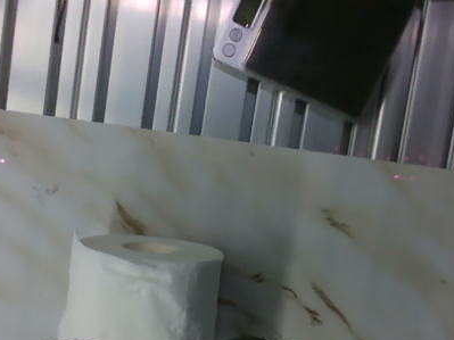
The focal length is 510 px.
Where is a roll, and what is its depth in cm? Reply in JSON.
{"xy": [145, 279], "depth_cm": 32.2}
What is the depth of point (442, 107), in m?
0.407
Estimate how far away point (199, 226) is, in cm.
41.7
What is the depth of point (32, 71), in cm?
41.5
